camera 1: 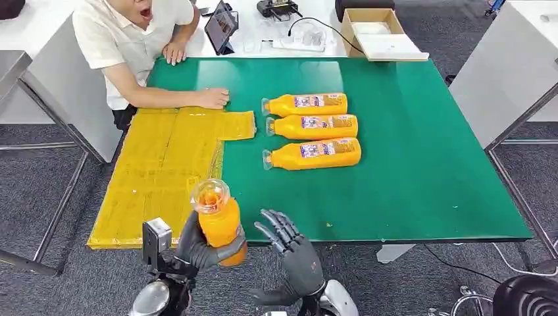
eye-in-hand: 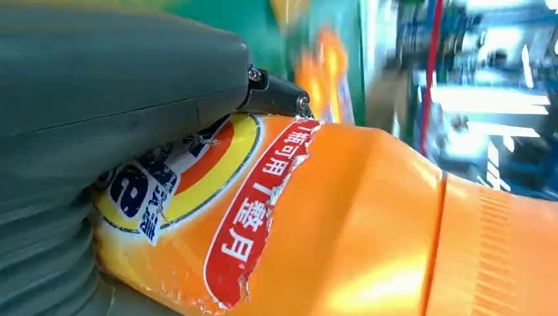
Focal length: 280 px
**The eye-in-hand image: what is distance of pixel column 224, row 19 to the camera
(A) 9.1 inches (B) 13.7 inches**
(B)

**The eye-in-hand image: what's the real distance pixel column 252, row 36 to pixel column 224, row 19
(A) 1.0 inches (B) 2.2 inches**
(B)

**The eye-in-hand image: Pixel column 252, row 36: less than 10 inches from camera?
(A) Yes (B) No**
(B)

